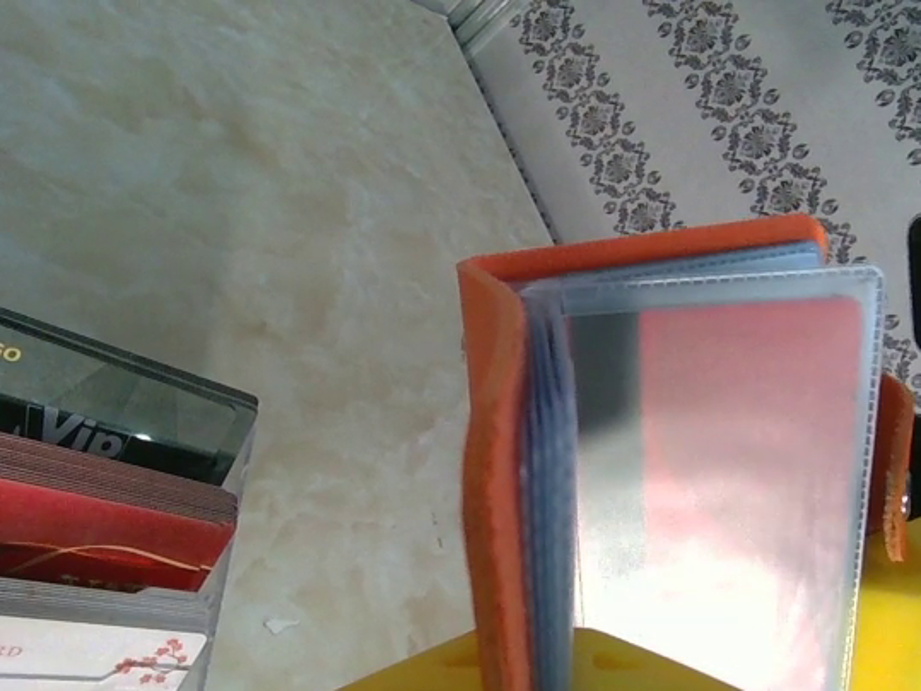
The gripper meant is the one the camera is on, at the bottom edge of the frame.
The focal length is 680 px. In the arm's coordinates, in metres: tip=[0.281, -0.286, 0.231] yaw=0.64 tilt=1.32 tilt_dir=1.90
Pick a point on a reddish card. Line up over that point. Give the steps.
Reddish card: at (735, 498)
Going straight down, the gripper lands: below the picture
Error right in the picture ≈ 0.020 m
Error up in the picture ≈ 0.026 m
Picture right, in the arm's axes = (cos(yaw), sin(yaw)) = (cos(0.64), sin(0.64)) = (0.802, 0.597)
Picture up, in the arm's axes = (-sin(yaw), cos(yaw)) = (-0.597, 0.802)
Move = error right × picture right + error up × picture up = 0.020 × (0.802, 0.597) + 0.026 × (-0.597, 0.802) = (0.001, 0.033) m
Target = tip + move = (0.281, -0.286) + (0.001, 0.033) = (0.282, -0.253) m
Length of the move = √(0.001² + 0.033²) = 0.033 m
Lined up before the move (within 0.02 m)? 0.033 ≥ 0.02, so no
